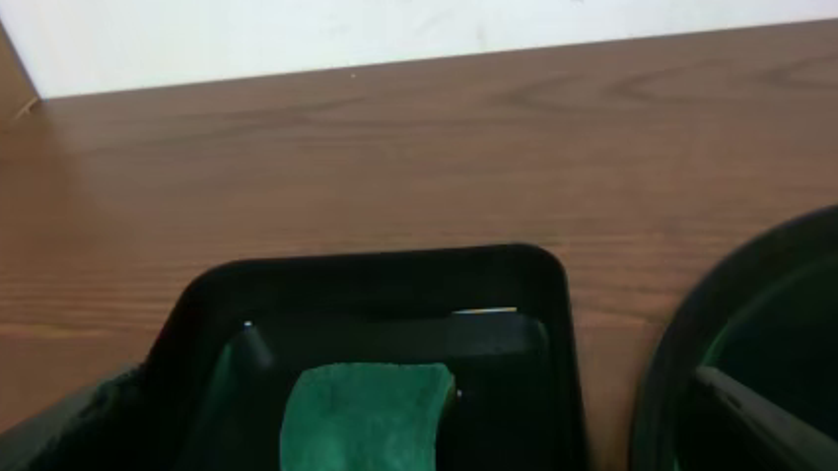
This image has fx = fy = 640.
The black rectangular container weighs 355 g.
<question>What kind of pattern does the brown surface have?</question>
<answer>Wood grain</answer>
<question>The spot located at column 521, row 430 - up or down from the gripper axis in the wrist image?</question>
<answer>Camera frame says down.</answer>
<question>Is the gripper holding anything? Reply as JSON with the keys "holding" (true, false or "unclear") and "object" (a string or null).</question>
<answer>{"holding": "unclear", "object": null}</answer>
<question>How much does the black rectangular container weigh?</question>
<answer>The black rectangular container weighs 355 g.</answer>
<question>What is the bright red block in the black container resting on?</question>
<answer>The block is green, not red; it's resting on the container's bottom.</answer>
<question>If the gripper moves 3 inches in the direction it points, is it still short of the spot located at column 521, row 430, or not?</question>
<answer>yep</answer>
